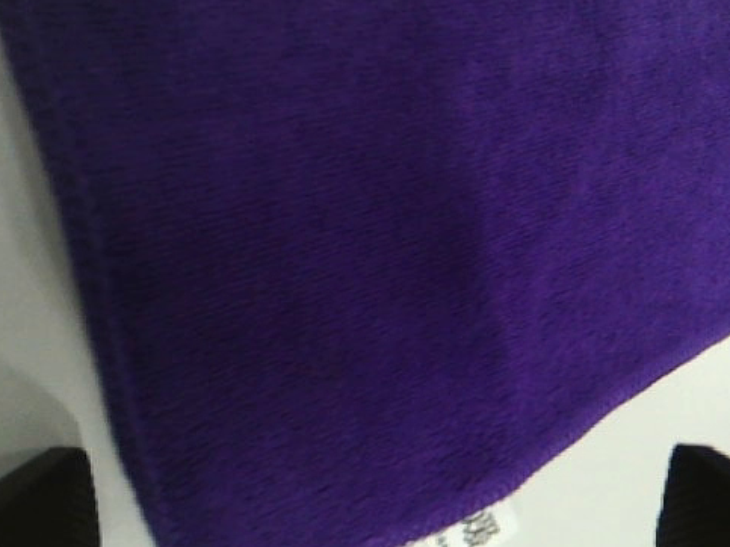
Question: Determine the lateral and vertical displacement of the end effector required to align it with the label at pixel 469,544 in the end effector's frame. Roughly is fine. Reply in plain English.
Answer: 2cm to the right and 4cm down to line up with the label at pixel 469,544.

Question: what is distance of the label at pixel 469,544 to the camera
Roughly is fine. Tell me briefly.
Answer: Somewhere near 17cm.

